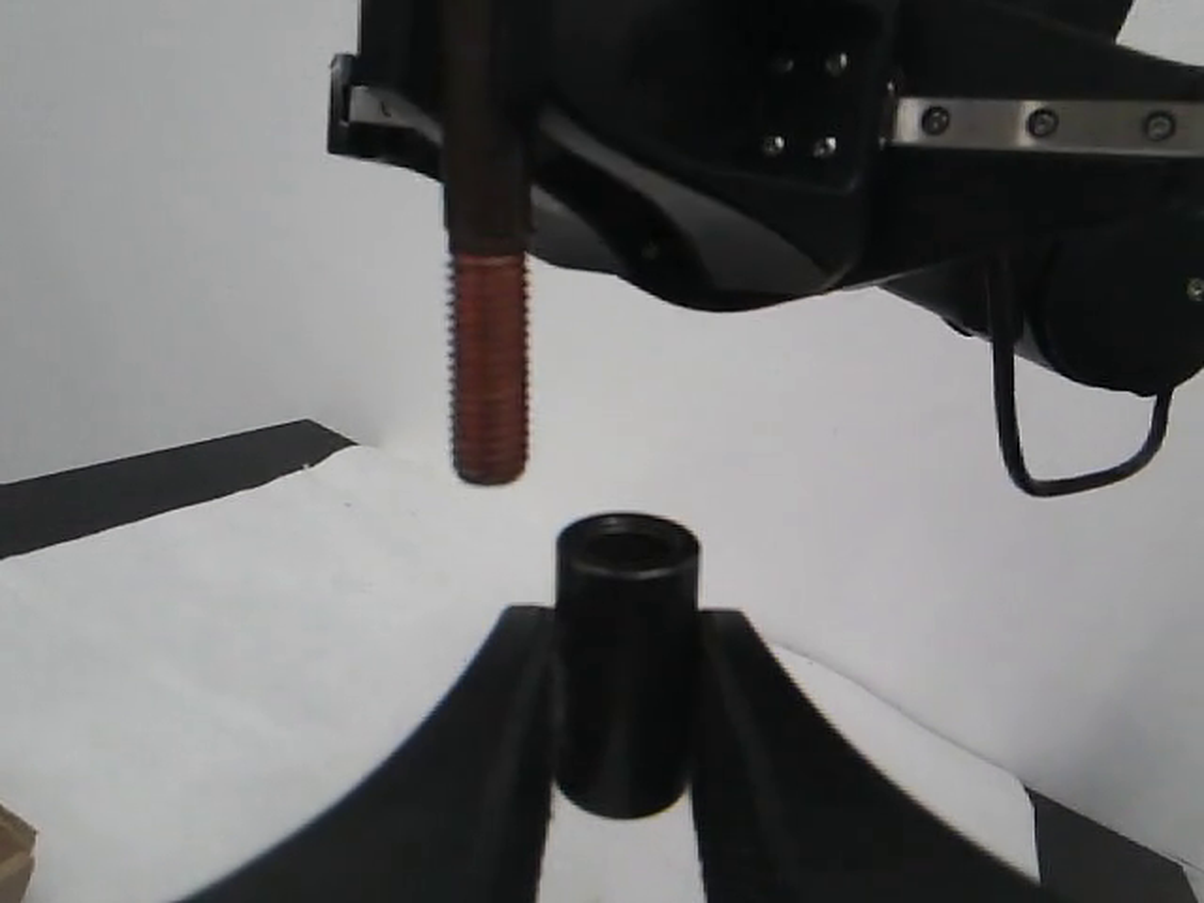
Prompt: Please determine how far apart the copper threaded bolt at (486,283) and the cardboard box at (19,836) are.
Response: ~31cm

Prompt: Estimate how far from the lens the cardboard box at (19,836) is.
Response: ~31cm

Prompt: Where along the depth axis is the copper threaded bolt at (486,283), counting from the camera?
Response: ~10cm

